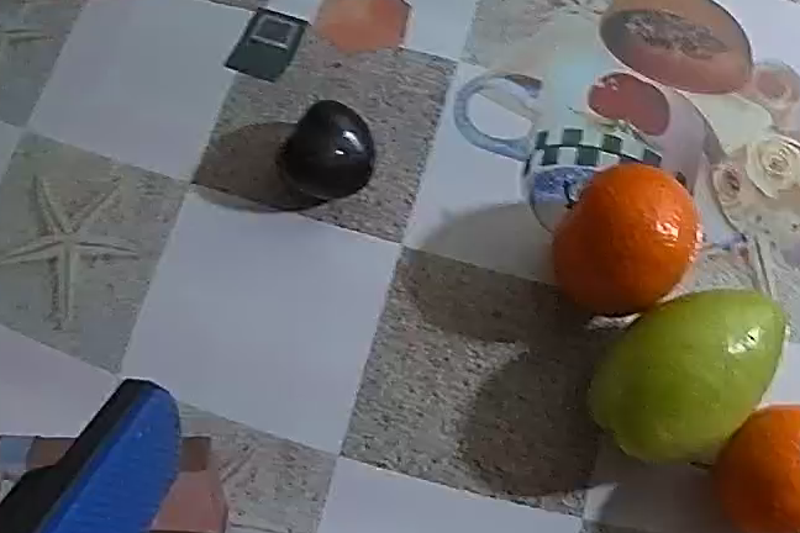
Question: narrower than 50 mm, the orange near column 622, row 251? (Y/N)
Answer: Y

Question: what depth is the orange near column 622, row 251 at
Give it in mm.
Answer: 180

